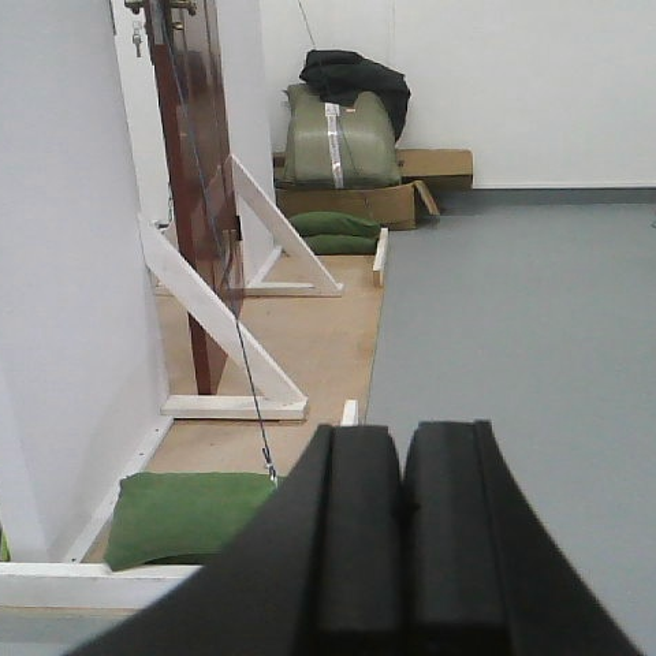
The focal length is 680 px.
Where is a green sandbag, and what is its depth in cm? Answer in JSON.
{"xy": [179, 517], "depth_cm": 123.2}
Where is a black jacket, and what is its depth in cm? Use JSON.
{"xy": [349, 73], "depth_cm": 367.3}
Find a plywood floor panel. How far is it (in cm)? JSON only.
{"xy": [321, 342], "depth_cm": 232.7}
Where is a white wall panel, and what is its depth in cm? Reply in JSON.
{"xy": [51, 272], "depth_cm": 129.0}
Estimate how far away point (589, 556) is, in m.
1.389
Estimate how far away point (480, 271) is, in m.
3.040
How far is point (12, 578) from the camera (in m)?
1.214
